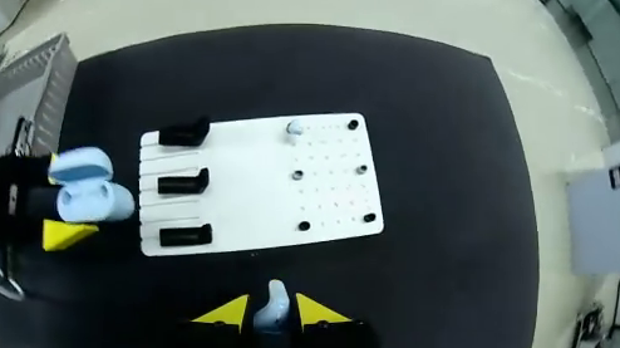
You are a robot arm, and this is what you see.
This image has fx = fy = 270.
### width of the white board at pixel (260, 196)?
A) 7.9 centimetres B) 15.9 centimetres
B)

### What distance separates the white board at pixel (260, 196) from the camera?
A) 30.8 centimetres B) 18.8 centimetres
A)

